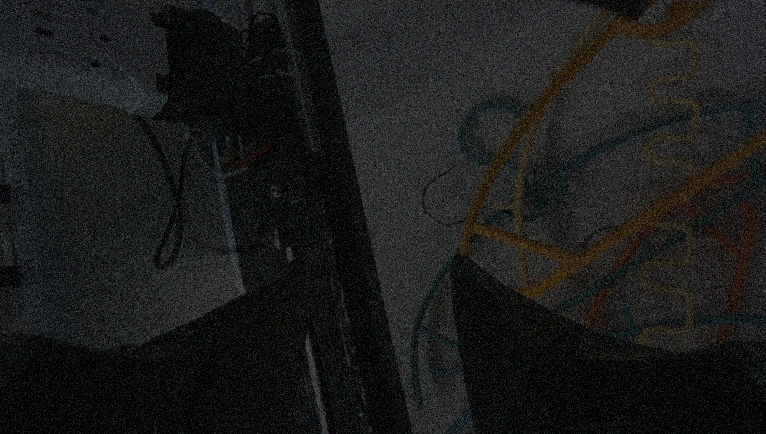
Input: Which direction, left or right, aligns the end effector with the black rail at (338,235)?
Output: left
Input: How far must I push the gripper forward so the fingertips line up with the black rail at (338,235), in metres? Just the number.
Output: 0.159
